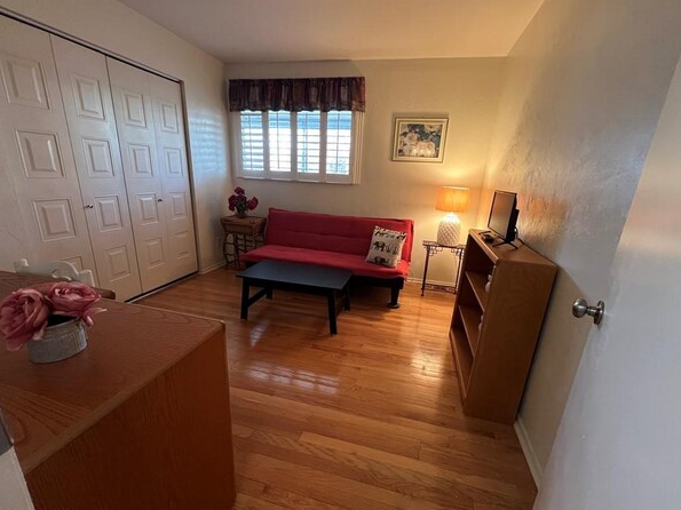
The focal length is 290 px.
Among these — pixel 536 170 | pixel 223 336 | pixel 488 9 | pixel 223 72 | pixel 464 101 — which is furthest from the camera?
pixel 223 72

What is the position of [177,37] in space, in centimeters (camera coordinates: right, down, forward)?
(-161, -217, 302)

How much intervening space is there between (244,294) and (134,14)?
2554mm

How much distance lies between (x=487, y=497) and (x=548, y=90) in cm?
220

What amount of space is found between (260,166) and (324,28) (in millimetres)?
1810

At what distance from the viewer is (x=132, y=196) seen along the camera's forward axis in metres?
2.80

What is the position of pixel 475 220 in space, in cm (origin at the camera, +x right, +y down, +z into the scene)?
(158, -40, 336)

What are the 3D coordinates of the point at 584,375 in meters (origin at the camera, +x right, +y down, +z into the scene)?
(0.70, 0.35, 0.81)

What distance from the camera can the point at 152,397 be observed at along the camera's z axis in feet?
2.44

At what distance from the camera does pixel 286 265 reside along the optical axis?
2.78m

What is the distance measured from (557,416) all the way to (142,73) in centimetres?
393

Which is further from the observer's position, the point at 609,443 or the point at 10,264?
the point at 10,264

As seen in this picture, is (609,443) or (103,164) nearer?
(609,443)

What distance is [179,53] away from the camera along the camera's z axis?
121 inches

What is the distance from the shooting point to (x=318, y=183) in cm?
375

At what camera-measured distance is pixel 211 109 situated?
3.59 metres

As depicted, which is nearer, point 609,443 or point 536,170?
point 609,443

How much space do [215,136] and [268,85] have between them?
0.90 meters

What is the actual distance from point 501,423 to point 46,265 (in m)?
2.44

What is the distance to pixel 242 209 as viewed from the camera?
12.6 ft

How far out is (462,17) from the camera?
2282 mm

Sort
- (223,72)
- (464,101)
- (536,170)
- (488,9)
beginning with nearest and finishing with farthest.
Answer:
(536,170)
(488,9)
(464,101)
(223,72)

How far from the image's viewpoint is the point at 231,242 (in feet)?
13.4
